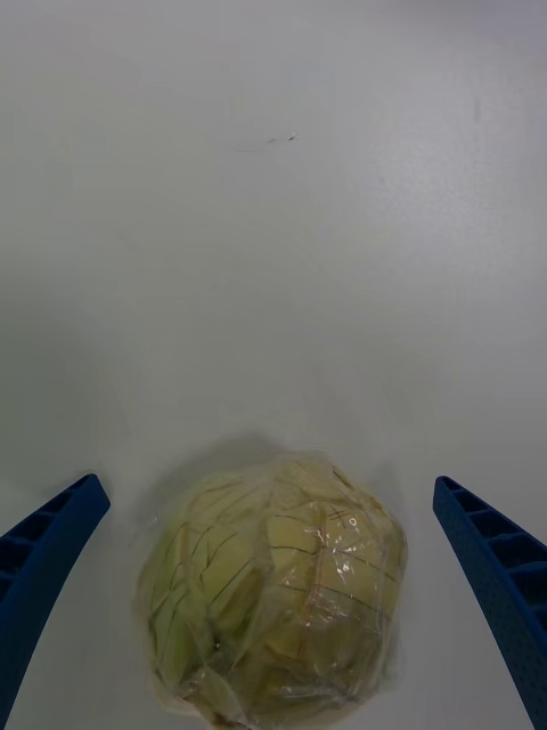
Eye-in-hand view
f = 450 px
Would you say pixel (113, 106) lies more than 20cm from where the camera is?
no
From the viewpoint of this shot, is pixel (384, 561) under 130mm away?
yes
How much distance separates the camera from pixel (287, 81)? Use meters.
About 0.18m.
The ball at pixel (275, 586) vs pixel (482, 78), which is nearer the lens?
The ball at pixel (275, 586), by the look of it.
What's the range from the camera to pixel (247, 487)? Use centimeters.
Somewhere near 11cm.
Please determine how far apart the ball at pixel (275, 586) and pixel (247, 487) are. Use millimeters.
About 26mm, straight-line.
